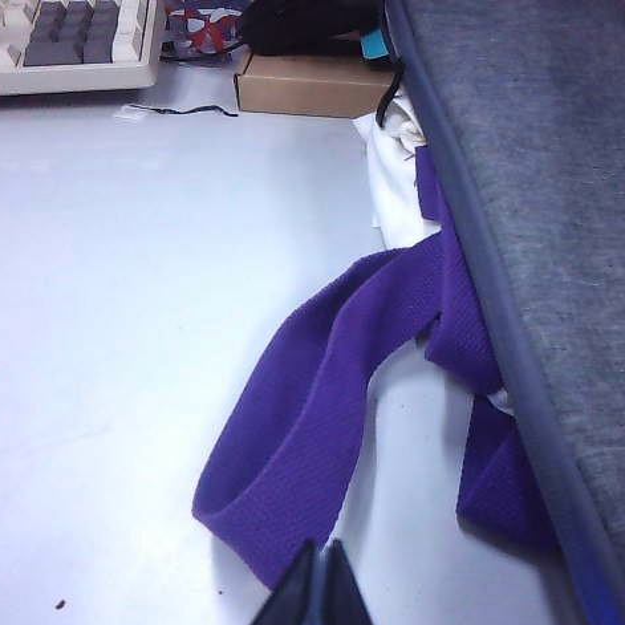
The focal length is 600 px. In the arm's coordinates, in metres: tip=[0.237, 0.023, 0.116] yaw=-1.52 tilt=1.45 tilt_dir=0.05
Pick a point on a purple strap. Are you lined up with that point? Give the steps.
Purple strap: at (331, 397)
Going straight down, the gripper lands: below the image
Error right in the image ≈ -0.008 m
Error up in the image ≈ 0.102 m
Image right, in the arm's axes = (cos(yaw), sin(yaw)) = (cos(-1.52), sin(-1.52)) = (0.051, -0.999)
Image up, in the arm's axes = (-sin(yaw), cos(yaw)) = (0.999, 0.051)
Move = error right × image right + error up × image up = -0.008 × (0.051, -0.999) + 0.102 × (0.999, 0.051) = (0.101, 0.013) m
Target = tip + move = (0.237, 0.023) + (0.101, 0.013) = (0.338, 0.036) m
Length of the move = √(0.101² + 0.013²) = 0.102 m
Lined up (within 0.02 m)? 0.102 ≥ 0.02, so no
